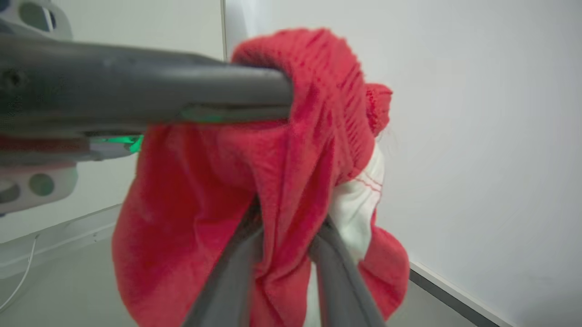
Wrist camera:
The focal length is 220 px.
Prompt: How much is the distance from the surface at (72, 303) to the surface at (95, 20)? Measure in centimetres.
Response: approx. 76.5 cm

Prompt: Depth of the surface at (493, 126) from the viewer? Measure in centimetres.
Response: approx. 40.6 cm

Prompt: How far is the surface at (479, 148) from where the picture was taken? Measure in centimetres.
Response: approx. 43.5 cm

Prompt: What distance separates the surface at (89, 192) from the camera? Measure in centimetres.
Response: approx. 67.1 cm

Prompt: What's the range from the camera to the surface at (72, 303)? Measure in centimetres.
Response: approx. 47.9 cm

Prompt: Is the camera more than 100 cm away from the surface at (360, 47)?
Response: no

